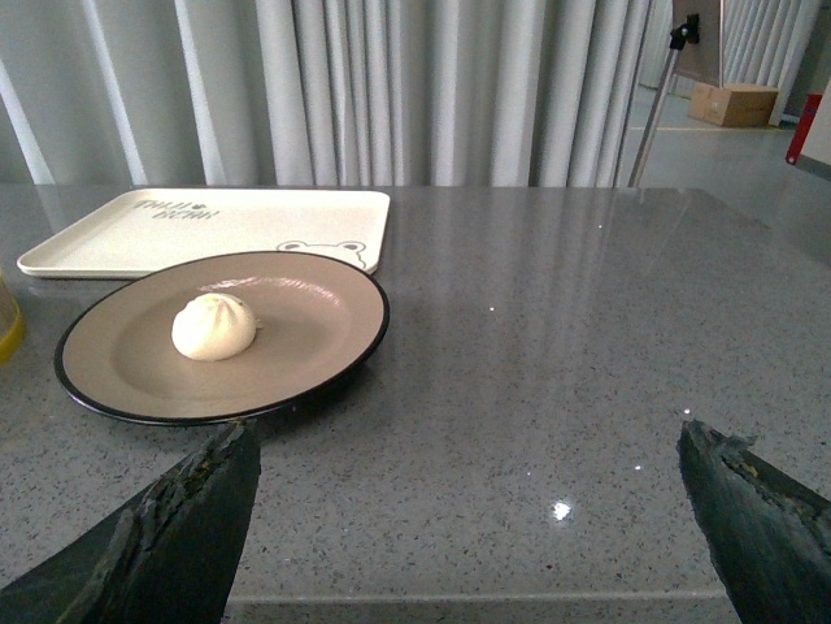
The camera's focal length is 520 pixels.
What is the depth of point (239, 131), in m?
0.787
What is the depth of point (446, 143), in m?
0.788
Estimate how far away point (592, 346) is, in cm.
42.6
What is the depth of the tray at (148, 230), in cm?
60.7
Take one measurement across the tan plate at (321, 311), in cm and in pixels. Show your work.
Physical size: about 21.7 cm
Edge pixels: (55, 366), (389, 310)
Apparent size = sqrt((389 - 55)^2 + (366 - 310)^2) = 339 px
